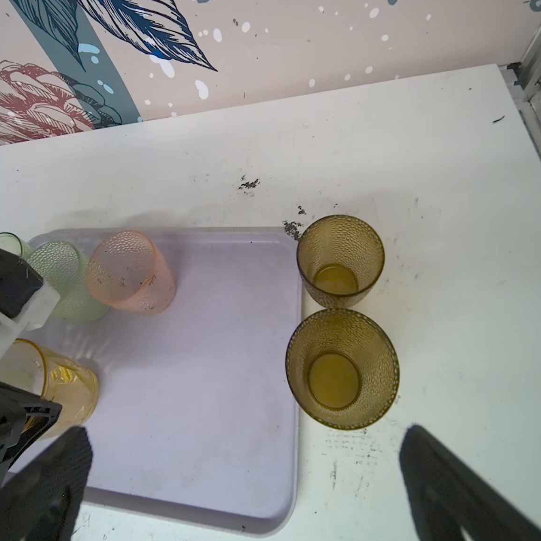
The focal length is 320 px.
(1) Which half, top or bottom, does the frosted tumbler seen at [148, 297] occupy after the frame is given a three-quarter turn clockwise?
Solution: bottom
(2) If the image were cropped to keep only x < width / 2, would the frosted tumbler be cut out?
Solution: no
